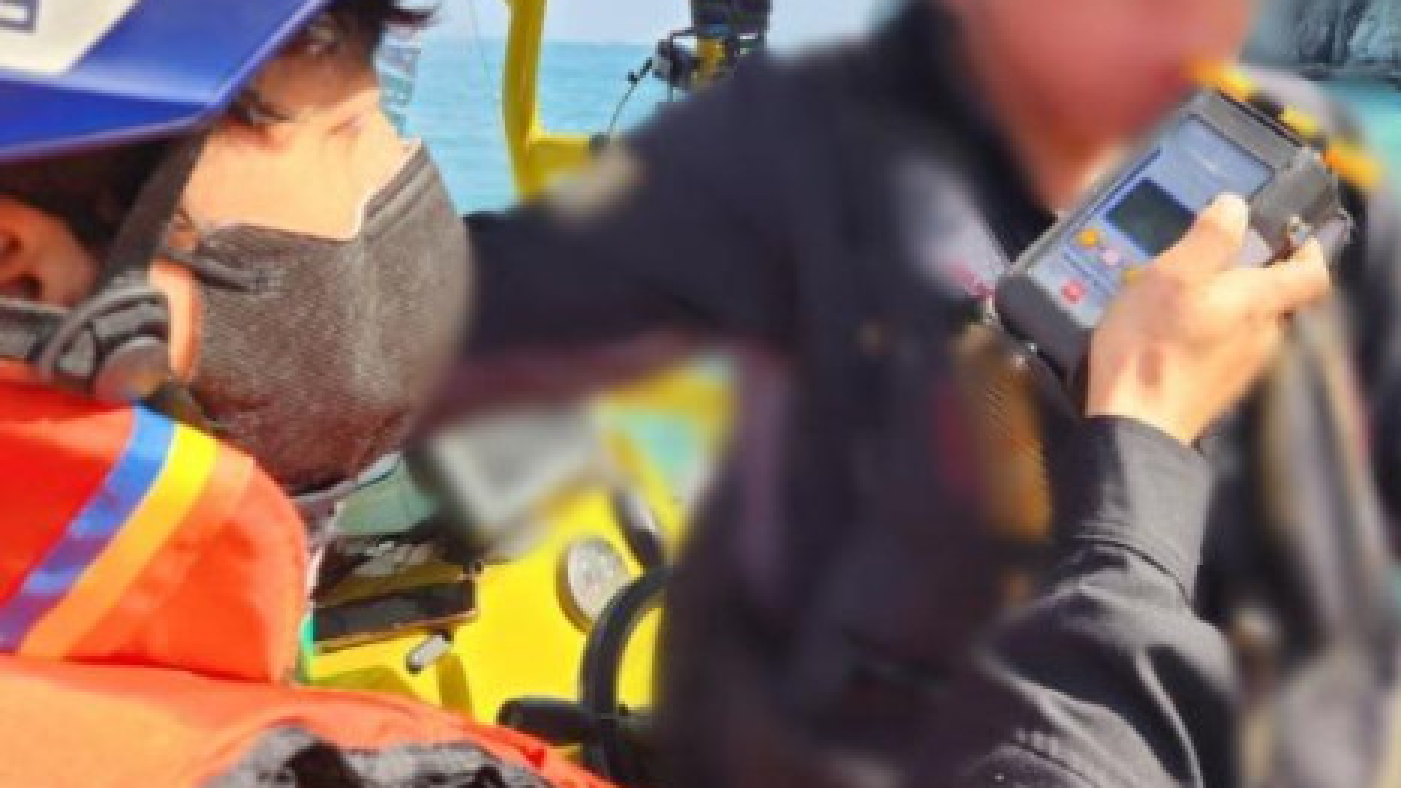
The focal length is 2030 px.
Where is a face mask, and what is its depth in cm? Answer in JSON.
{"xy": [329, 332], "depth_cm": 87.4}
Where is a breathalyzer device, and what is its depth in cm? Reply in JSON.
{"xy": [1164, 215], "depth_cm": 80.2}
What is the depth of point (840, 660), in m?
0.86
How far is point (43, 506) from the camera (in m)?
0.78
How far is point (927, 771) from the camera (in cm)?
89.3
